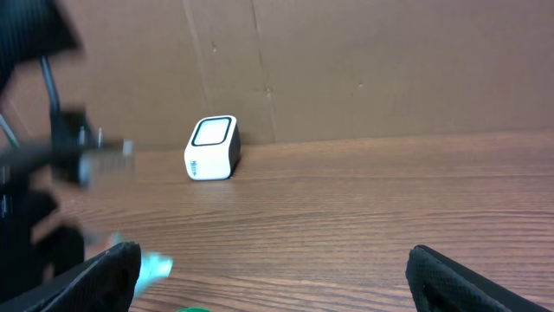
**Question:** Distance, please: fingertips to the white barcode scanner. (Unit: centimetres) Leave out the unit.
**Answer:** 43.8

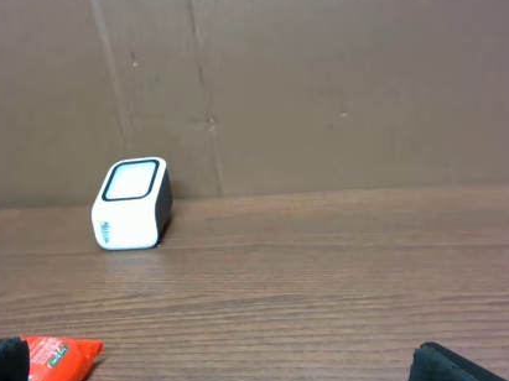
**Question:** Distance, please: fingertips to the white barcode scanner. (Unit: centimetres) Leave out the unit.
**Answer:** 43.8

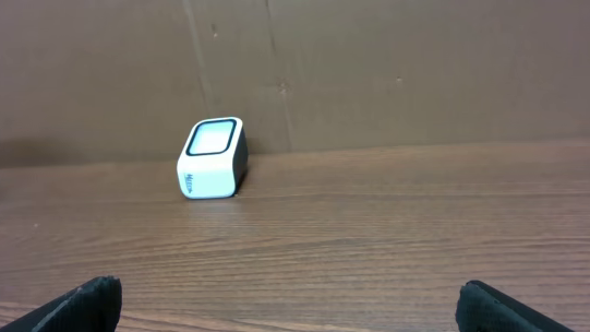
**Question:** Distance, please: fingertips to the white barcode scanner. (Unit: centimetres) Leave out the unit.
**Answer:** 43.7

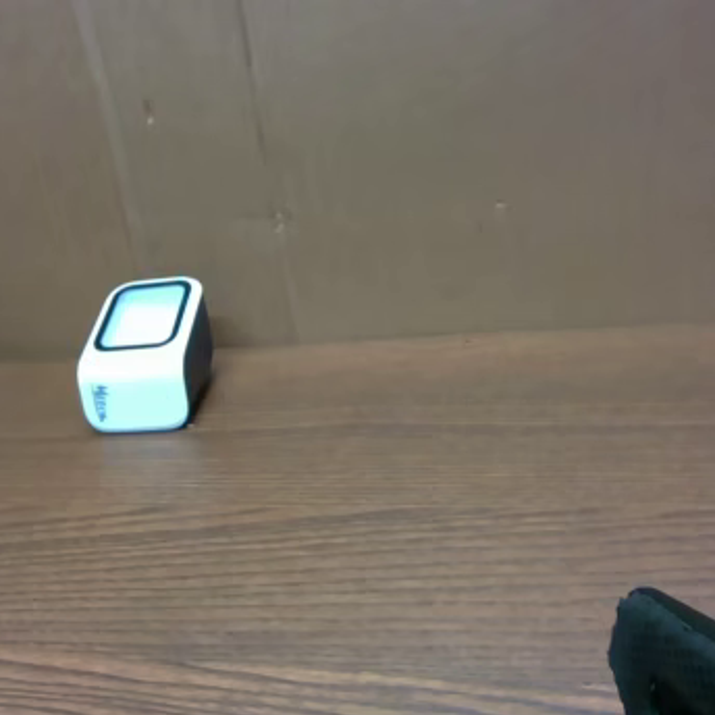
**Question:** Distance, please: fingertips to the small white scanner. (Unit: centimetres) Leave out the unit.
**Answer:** 43.8

